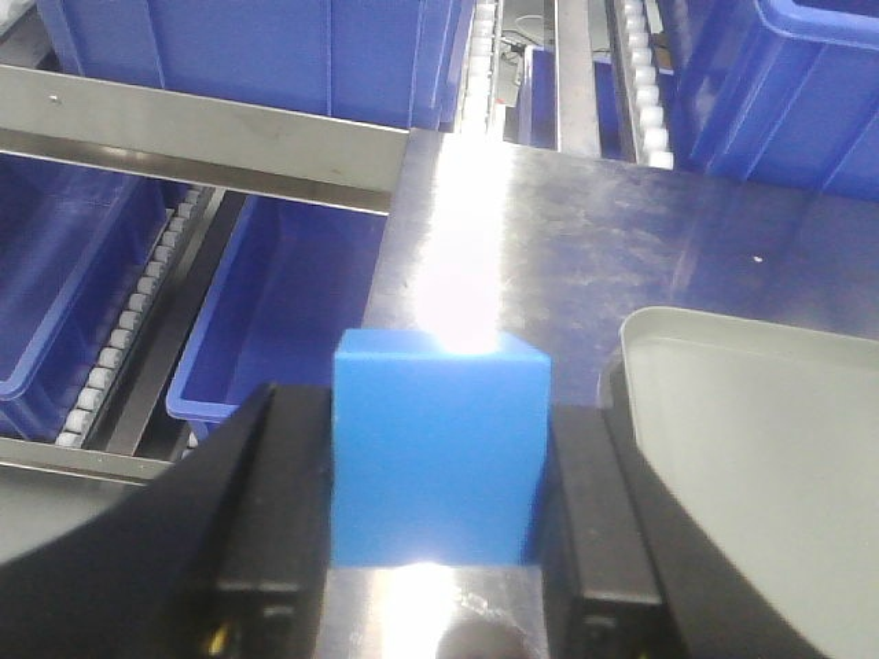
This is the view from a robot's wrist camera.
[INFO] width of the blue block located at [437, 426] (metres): 0.032
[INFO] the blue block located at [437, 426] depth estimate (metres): 0.101
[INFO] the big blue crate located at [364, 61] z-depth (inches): 21.0
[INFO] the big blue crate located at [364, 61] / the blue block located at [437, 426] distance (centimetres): 48.1
